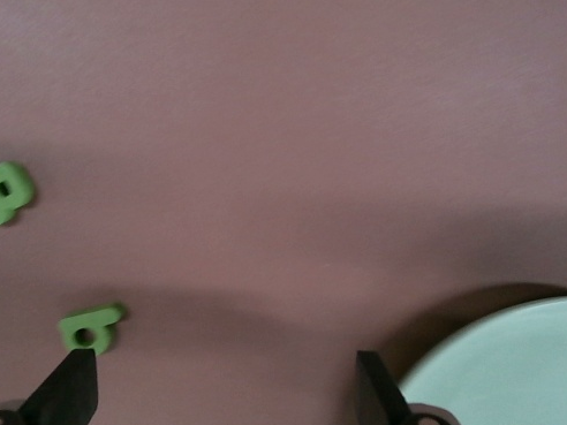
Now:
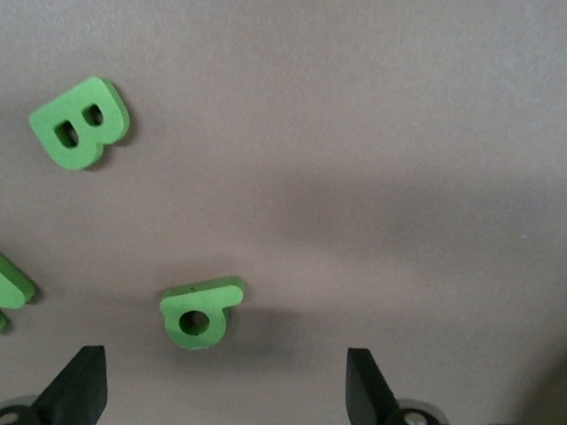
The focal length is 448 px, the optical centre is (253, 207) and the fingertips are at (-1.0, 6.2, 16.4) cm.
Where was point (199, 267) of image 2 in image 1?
[90, 295]
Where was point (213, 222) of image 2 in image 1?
[98, 261]
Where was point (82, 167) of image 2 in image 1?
out of view
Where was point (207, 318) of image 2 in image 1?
[94, 333]
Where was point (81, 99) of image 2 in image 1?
out of view
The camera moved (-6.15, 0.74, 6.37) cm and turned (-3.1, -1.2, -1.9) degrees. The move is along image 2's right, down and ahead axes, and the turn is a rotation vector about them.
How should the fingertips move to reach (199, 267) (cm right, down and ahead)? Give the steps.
Match in image 1: (90, 295)
Lens distortion: small
Corrected for the turn = (90, 295) rotated by (3.1, 1.2, 1.9) degrees = (100, 264)
Parallax in x = 100 - 199 = -99 px
Pixels from centre = 100 - 253 = -153 px
Depth = (focal length · move right - pixels from centre · move ahead) / parallax = (448 · (-6.15) - (-153) · 6.37) / (-99) = (-2755.2 - (-974.61)) / (-99) = -1780.59 / (-99) = 18.0 cm
Right of the camera = (x - centre x) · depth / focal length = (199 - 253) · 18.0 / 448 = -2.2 cm
Down from the camera = (y - centre y) · depth / focal length = (267 - 207) · 18.0 / 448 = 2.4 cm
From the fingertips = (right, down, depth) - fingertips = (-2.2, 2.4, 18.0) - (-1.0, 6.2, 16.4) = (-1.2, -3.8, 1.6) cm
Is that point where the fingertips would close? no
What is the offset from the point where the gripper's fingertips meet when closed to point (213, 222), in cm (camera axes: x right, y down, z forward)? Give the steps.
Match in image 1: (98, 261)
Lens distortion: small
Corrected for the turn = (98, 261) rotated by (3.1, 1.2, 1.9) degrees = (108, 231)
Parallax in x = 108 - 213 = -105 px
Pixels from centre = 108 - 253 = -145 px
Depth = (focal length · move right - pixels from centre · move ahead) / parallax = (448 · (-6.15) - (-145) · 6.37) / (-105) = (-2755.2 - (-923.65)) / (-105) = -1831.55 / (-105) = 17.4 cm
Right of the camera = (x - centre x) · depth / focal length = (213 - 253) · 17.4 / 448 = -1.6 cm
Down from the camera = (y - centre y) · depth / focal length = (222 - 207) · 17.4 / 448 = 0.6 cm
From the fingertips = (right, down, depth) - fingertips = (-1.6, 0.6, 17.4) - (-1.0, 6.2, 16.4) = (-0.6, -5.6, 1.0) cm
Is that point where the fingertips would close? no
